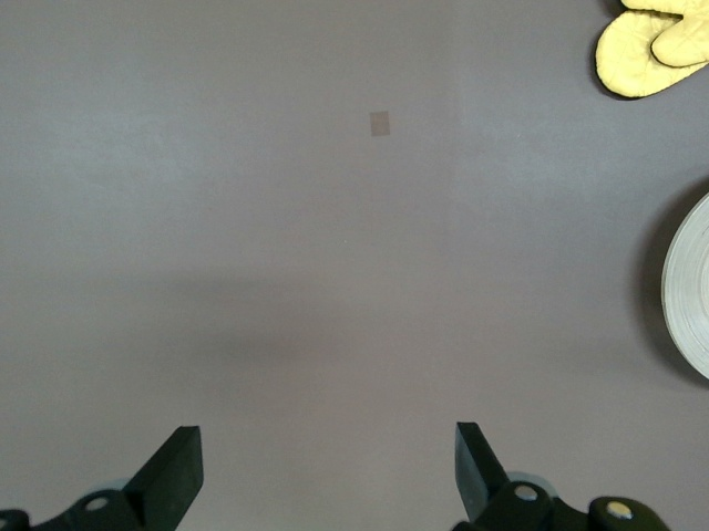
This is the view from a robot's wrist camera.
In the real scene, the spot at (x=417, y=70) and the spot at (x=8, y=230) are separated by 60.2 cm, point to point.
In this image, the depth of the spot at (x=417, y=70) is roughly 53.2 cm.
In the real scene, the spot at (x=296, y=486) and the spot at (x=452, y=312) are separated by 34.3 cm, point to point.
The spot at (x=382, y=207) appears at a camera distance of 55.7 cm.
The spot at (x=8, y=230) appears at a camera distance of 59.9 cm.
